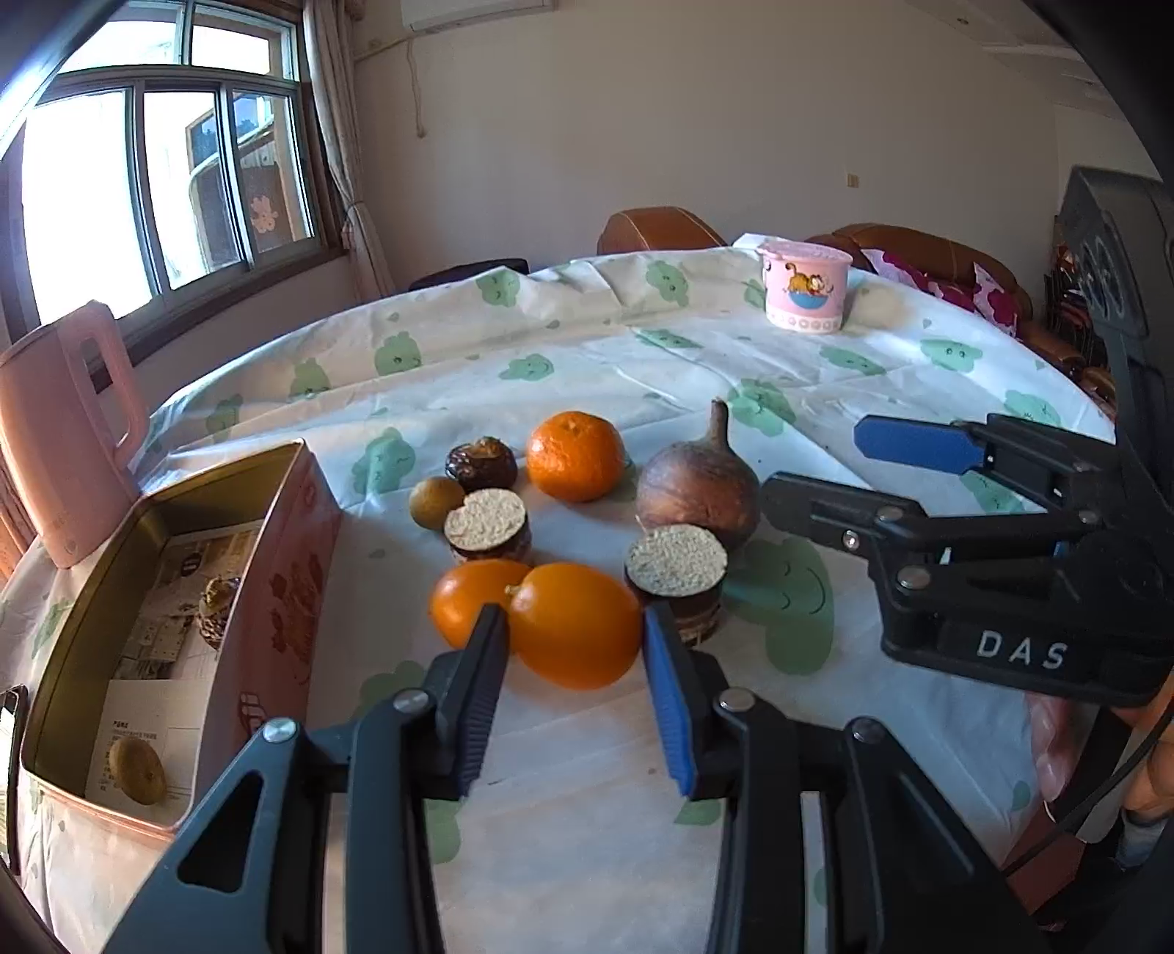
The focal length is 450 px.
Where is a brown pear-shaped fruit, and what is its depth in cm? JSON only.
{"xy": [695, 481], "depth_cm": 15.4}
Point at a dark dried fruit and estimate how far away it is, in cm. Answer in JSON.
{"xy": [478, 465], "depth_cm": 21.4}
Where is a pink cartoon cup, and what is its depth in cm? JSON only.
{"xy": [805, 276], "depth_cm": 34.9}
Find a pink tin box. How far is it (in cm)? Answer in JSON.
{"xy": [258, 677], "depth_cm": 11.2}
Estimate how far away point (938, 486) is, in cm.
18.8
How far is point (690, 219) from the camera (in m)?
1.25
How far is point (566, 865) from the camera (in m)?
0.09
